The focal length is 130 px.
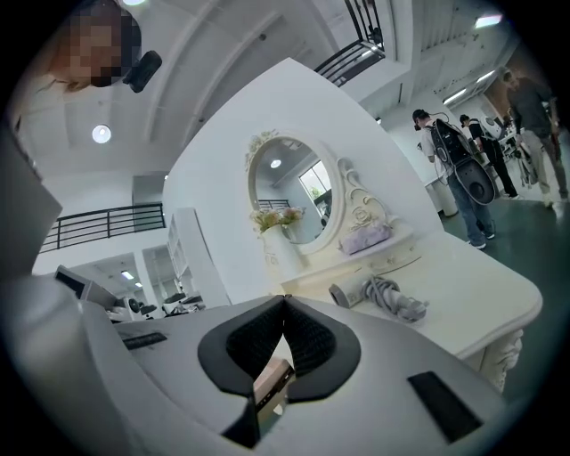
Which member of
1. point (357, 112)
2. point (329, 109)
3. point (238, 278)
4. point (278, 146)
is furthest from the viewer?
point (238, 278)

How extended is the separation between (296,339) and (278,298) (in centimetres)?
3.5

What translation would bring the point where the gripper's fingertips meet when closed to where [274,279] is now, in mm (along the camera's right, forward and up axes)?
(-55, 647, -250)

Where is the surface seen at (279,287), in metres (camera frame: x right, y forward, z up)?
(-0.029, 0.601, -0.282)

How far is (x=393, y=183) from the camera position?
0.39 metres

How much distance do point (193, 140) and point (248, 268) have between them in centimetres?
165.3

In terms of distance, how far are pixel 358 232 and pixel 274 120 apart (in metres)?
0.69

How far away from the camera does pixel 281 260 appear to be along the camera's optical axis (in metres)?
0.59

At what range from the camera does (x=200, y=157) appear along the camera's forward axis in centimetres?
116.3

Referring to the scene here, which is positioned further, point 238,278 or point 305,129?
point 238,278

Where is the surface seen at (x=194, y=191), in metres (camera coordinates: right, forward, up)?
(-1.030, 1.332, 0.403)

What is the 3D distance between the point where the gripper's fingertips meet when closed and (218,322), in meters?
0.06

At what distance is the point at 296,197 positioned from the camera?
0.66 meters

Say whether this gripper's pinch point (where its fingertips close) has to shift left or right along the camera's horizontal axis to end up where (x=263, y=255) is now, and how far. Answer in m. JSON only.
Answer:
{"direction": "left", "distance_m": 0.128}

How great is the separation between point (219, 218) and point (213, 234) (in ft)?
0.76

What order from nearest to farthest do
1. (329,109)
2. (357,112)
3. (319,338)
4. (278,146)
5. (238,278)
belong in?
(319,338) → (357,112) → (329,109) → (278,146) → (238,278)

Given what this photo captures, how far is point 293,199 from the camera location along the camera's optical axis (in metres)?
0.67

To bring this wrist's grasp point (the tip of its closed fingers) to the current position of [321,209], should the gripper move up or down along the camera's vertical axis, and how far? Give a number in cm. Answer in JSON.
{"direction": "up", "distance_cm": 13.3}

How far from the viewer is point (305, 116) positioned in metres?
0.51

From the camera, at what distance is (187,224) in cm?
128.4

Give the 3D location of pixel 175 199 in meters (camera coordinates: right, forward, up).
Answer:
(-1.900, 1.910, 0.489)

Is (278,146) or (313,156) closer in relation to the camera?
(313,156)

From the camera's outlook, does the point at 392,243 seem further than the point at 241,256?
No

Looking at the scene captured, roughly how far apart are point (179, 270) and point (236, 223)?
4.643 feet

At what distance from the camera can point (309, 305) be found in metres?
0.09

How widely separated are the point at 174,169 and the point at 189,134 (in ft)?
10.30

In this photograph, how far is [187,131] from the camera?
3461mm
